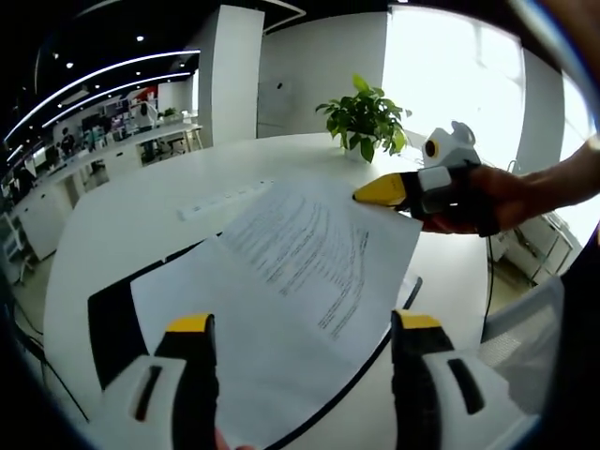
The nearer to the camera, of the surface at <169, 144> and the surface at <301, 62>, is the surface at <301, 62>.
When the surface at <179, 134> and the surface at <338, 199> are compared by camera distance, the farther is the surface at <179, 134>.
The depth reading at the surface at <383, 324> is 0.21 m.
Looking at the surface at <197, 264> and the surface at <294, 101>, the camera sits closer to the surface at <197, 264>.
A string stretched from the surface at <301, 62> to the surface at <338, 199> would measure 3.30 m.
